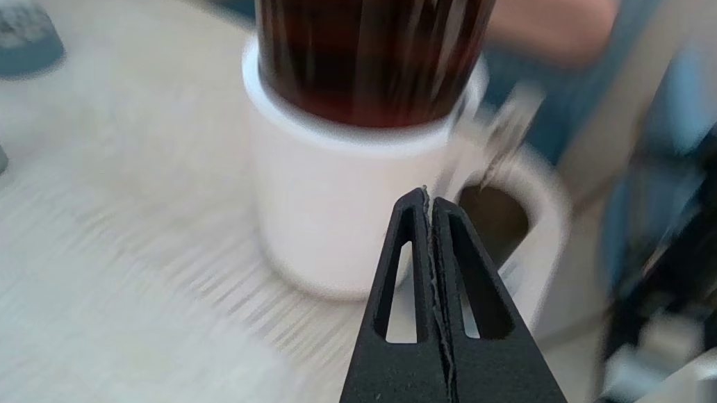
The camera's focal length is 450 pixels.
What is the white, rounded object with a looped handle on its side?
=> It is a mug.
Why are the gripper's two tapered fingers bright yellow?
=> The gripper's fingers are not yellow; they are black.
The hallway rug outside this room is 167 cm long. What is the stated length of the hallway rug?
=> 167 cm
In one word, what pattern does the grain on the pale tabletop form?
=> Streaks
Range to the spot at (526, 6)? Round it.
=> 43 inches
